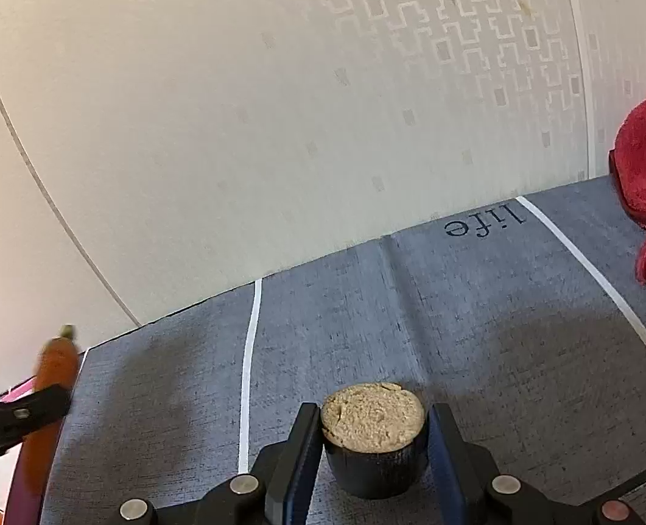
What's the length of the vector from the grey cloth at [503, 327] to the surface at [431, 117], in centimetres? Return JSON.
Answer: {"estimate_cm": 13.7}
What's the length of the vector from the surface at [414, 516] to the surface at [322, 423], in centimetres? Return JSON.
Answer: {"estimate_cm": 4.9}
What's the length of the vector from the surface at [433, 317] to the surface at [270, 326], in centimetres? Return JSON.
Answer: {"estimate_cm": 10.0}
